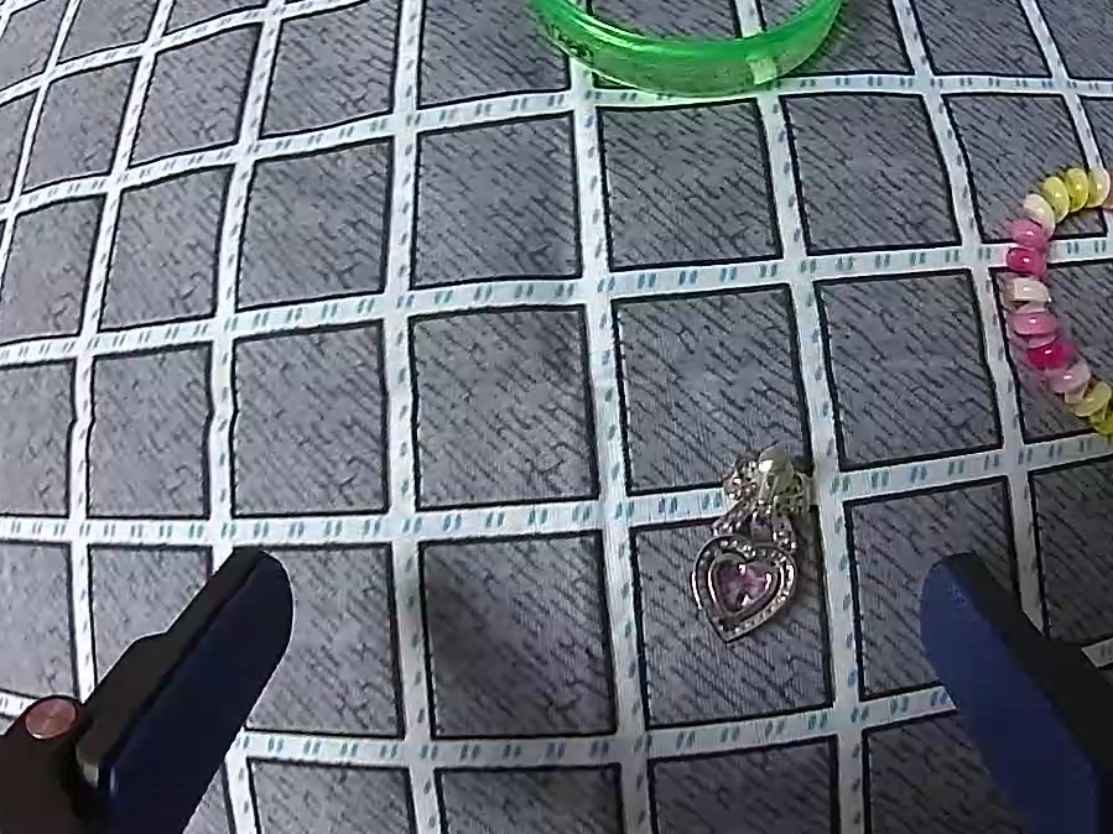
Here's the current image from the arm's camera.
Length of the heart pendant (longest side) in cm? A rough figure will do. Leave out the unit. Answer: 4
